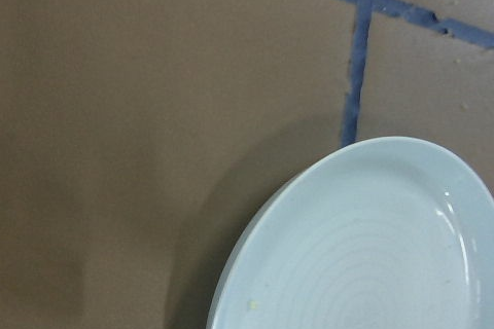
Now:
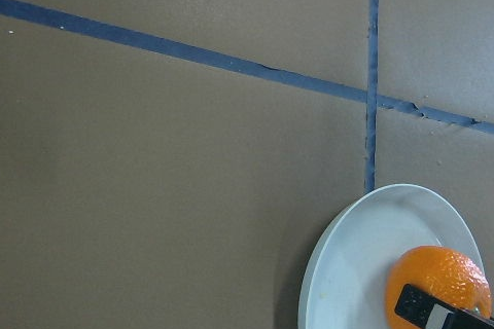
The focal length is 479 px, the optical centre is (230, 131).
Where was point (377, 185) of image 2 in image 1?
[358, 137]
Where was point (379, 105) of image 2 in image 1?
[376, 10]
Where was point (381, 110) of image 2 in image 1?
[379, 18]
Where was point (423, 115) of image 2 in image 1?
[447, 32]
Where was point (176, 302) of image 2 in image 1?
out of view
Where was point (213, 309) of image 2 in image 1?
out of view
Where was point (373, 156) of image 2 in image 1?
[358, 91]
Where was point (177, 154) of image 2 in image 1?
out of view
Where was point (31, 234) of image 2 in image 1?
out of view
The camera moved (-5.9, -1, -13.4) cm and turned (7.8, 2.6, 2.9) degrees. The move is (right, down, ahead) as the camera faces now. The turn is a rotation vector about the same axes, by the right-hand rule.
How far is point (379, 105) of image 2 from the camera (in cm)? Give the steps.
In image 1: (376, 10)
Lens distortion: small
With the camera's turn undone = (376, 10) rotated by (-7.8, -2.6, -2.9) degrees = (345, 72)
Disparity in x = 345 - 379 = -34 px
Pixels from centre = 345 - 230 = 115 px
Depth = (focal length · move right - pixels from centre · move ahead) / disparity = (479 · (-5.9) - 115 · (-13.4)) / (-34) = (-2826.1 - (-1541)) / (-34) = -1285.1 / (-34) = 37.8 cm
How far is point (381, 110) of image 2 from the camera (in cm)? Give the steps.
In image 1: (379, 18)
Lens distortion: small
With the camera's turn undone = (379, 18) rotated by (-7.8, -2.6, -2.9) degrees = (348, 80)
Disparity in x = 348 - 381 = -33 px
Pixels from centre = 348 - 230 = 118 px
Depth = (focal length · move right - pixels from centre · move ahead) / disparity = (479 · (-5.9) - 118 · (-13.4)) / (-33) = (-2826.1 - (-1581.2)) / (-33) = -1244.9 / (-33) = 37.7 cm
